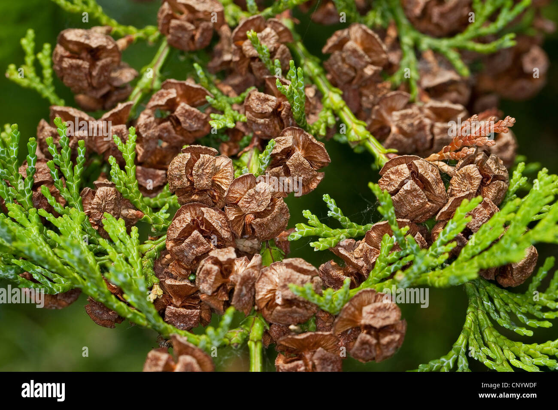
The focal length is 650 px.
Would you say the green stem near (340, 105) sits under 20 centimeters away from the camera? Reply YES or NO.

YES.

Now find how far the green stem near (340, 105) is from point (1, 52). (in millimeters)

That's roughly 63 millimeters.

